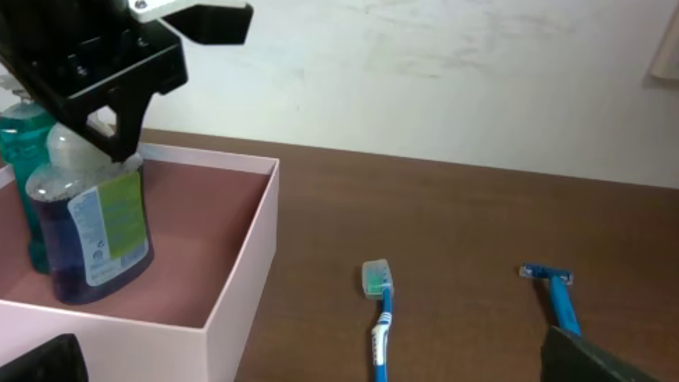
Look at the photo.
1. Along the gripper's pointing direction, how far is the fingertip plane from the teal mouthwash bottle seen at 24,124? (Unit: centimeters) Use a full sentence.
The approach-axis offset between the TCP and the teal mouthwash bottle seen at 24,124 is 22.1 centimetres.
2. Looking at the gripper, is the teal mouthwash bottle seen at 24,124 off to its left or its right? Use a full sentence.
Measured against the claw, the teal mouthwash bottle seen at 24,124 lies left.
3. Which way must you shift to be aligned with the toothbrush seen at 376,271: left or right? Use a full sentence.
In this image, the toothbrush seen at 376,271 sits on the gripper's right.
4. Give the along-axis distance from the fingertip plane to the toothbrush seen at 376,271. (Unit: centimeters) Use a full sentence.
Depth-wise, along the approach, the toothbrush seen at 376,271 lies in front of the fingers by 24.1 centimetres.
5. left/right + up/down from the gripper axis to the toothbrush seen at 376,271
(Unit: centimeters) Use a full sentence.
In the gripper frame, pointing the fingers straight at the toothbrush seen at 376,271 calls for a shift of 6.2 centimetres right and 14.3 centimetres down.
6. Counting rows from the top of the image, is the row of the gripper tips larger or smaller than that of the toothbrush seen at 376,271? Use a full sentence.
The row number is larger for the gripper tips.
